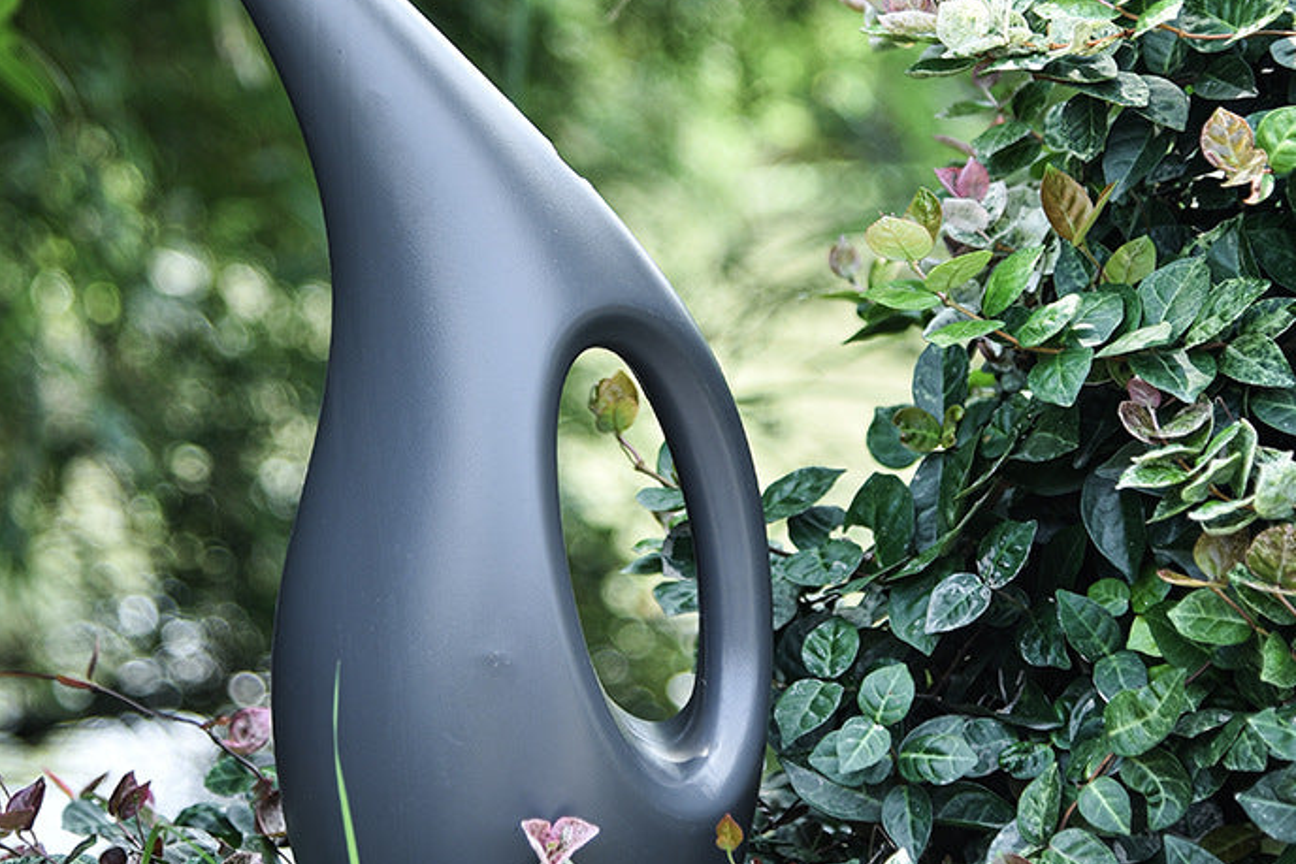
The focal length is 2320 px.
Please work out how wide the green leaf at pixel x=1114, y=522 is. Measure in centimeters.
1.7 cm
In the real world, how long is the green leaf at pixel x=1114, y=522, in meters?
0.031 m
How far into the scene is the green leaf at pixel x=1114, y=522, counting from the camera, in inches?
25.5 in
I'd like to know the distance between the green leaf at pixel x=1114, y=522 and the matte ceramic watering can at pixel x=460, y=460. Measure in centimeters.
18.4 cm
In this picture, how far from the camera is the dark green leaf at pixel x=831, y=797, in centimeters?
66.6 cm
